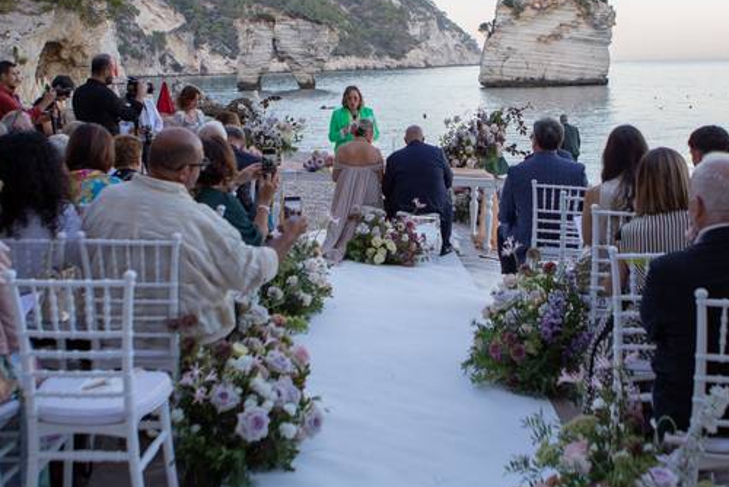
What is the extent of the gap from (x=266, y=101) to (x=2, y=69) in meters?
3.93

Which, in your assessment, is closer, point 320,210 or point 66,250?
point 66,250

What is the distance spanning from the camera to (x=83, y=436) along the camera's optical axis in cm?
412

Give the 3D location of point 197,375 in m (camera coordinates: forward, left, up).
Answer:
(3.83, 0.67, -0.53)

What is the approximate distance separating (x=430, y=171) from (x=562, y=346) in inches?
149

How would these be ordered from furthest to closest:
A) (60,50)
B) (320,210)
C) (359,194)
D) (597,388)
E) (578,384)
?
(60,50) → (320,210) → (359,194) → (578,384) → (597,388)

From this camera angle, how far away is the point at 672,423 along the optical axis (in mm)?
3038

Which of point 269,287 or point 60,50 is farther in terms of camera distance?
point 60,50

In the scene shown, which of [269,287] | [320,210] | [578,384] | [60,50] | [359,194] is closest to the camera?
[578,384]

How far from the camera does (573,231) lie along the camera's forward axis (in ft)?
22.0

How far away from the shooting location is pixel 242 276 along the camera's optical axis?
12.9 ft

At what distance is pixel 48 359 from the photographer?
3.87 meters

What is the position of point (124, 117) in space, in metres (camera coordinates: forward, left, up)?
(9.80, 2.51, 1.33)

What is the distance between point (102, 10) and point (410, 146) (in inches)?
1214

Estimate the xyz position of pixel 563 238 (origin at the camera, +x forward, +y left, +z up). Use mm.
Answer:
(5822, -1273, 34)

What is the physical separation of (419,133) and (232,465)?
504 centimetres

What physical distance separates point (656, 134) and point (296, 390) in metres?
48.0

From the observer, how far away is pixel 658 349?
318 centimetres

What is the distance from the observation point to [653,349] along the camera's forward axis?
3494 millimetres

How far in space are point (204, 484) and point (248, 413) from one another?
14.5 inches

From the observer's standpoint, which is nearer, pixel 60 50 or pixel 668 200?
pixel 668 200

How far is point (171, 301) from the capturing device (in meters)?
3.67

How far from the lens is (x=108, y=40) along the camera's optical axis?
39168 millimetres
